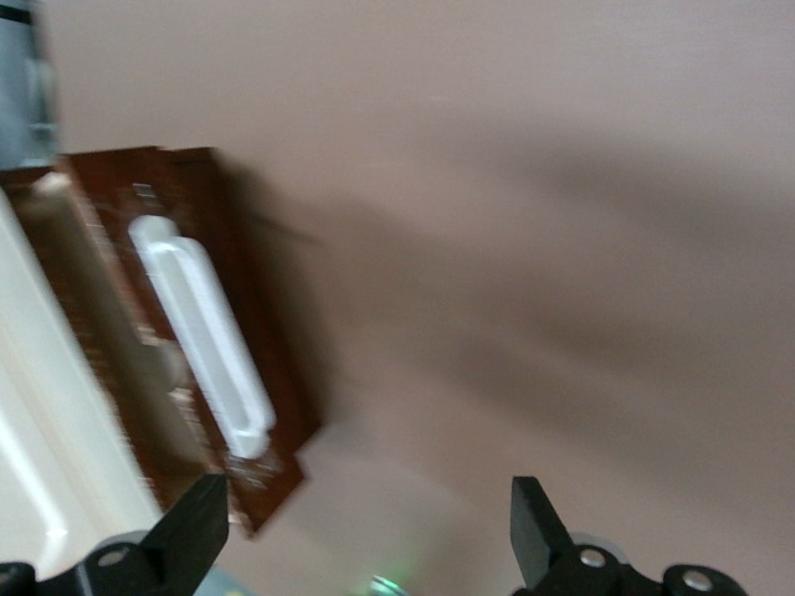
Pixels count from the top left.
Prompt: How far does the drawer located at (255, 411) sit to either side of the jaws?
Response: 120 mm left

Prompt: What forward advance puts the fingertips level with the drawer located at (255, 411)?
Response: 267 mm

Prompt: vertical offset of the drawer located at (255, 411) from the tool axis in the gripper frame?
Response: 91 mm down

